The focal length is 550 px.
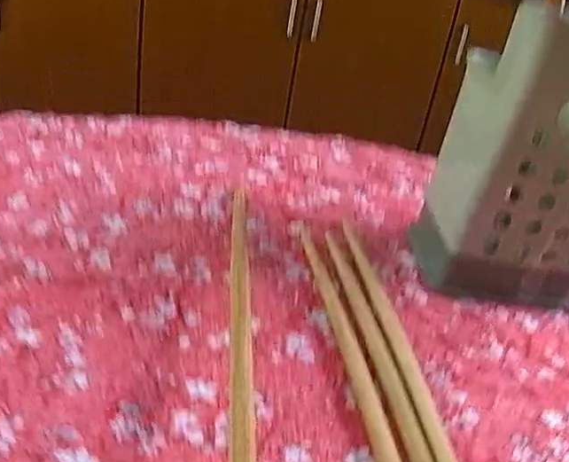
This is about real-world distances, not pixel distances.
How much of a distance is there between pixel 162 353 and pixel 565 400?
16.4 cm

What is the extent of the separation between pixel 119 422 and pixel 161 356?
32mm

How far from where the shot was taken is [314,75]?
1.290 meters

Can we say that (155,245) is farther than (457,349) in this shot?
Yes

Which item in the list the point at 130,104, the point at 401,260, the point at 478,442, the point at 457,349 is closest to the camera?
the point at 478,442

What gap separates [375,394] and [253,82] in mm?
1182

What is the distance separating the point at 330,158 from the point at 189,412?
0.674ft

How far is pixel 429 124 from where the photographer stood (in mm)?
1396

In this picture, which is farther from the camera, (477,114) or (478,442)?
(477,114)

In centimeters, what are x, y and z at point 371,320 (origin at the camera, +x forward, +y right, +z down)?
(21.2, 3.5, 3.5)

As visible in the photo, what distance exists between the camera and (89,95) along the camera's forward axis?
1237mm

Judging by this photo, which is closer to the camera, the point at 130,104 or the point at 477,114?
the point at 477,114

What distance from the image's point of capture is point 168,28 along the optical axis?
1176 mm

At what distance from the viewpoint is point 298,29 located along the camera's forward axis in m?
1.217

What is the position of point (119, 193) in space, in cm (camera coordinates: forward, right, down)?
(26.2, -8.1, -2.1)

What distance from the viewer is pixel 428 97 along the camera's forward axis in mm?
1349

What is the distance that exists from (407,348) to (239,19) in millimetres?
1129

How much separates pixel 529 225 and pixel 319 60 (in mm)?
1118

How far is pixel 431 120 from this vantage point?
54.59 inches

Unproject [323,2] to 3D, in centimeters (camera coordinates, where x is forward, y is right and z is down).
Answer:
(118.2, 9.4, -53.5)

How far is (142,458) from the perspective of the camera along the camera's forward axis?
14.5 centimetres

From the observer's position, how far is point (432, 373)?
0.648 ft

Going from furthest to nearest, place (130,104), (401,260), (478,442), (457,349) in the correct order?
1. (130,104)
2. (401,260)
3. (457,349)
4. (478,442)
